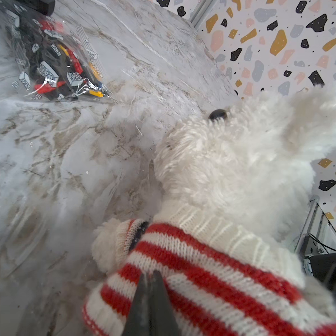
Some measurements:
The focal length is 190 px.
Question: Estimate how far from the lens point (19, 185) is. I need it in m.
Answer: Somewhere near 0.154 m.

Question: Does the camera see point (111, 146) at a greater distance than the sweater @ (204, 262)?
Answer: Yes.

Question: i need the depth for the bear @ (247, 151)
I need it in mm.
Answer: 133 mm.

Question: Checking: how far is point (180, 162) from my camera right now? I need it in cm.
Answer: Maybe 13.5 cm.

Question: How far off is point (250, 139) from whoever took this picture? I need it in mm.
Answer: The camera is 136 mm from point (250, 139).

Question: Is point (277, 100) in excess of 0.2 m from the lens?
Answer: No.

